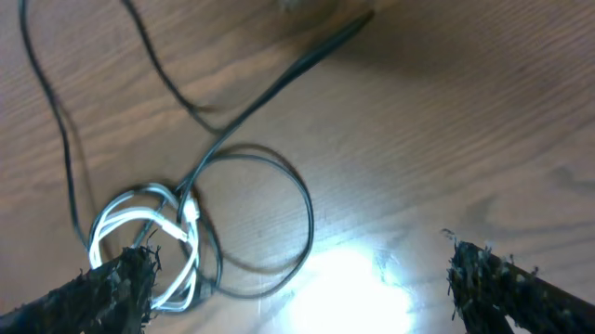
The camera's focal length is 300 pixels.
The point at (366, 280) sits 0.270 meters from the camera.
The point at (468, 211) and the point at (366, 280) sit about 0.105 meters from each other.
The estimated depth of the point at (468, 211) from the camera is 0.253 meters.
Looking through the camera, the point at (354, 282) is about 0.271 meters away.
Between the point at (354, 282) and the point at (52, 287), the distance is 0.314 meters.
